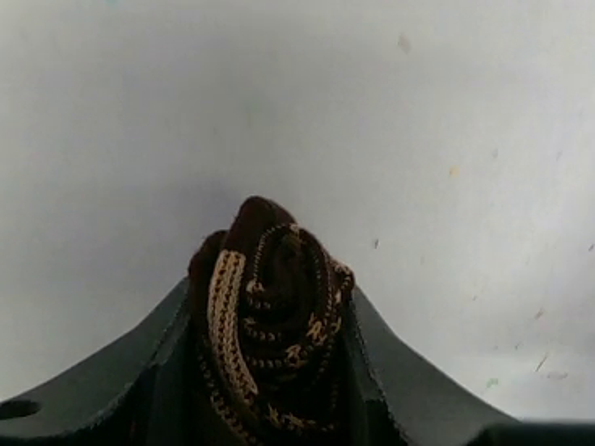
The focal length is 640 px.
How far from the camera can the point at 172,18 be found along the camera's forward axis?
19.7 cm

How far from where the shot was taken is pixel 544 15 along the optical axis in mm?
257

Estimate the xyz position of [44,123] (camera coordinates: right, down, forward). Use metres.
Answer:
(-0.076, -0.030, 0.189)

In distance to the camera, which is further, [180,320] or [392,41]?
[392,41]

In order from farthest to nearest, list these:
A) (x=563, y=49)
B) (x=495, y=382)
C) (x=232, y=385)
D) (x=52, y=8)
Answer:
(x=495, y=382) → (x=563, y=49) → (x=52, y=8) → (x=232, y=385)

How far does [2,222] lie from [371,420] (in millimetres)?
154

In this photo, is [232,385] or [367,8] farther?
[367,8]

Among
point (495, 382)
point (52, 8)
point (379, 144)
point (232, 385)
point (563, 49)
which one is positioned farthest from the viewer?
point (495, 382)

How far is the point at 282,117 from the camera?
0.221 metres

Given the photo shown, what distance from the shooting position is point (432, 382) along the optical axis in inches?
3.49

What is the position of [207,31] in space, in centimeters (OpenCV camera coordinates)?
(-2.9, -6.1, 20.2)

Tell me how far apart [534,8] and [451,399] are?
0.713ft

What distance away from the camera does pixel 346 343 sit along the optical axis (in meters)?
0.104

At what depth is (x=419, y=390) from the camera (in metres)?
0.085

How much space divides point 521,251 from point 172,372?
8.99 inches

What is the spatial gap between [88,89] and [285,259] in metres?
0.099

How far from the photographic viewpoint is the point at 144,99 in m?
0.200

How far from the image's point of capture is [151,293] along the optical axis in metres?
0.217

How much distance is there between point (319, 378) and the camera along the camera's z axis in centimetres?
11.9

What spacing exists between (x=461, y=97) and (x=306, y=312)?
0.513ft

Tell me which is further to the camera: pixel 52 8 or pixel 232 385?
pixel 52 8

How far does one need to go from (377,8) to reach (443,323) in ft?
0.445

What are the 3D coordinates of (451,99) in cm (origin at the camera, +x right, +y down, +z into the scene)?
(6.1, -4.9, 24.9)
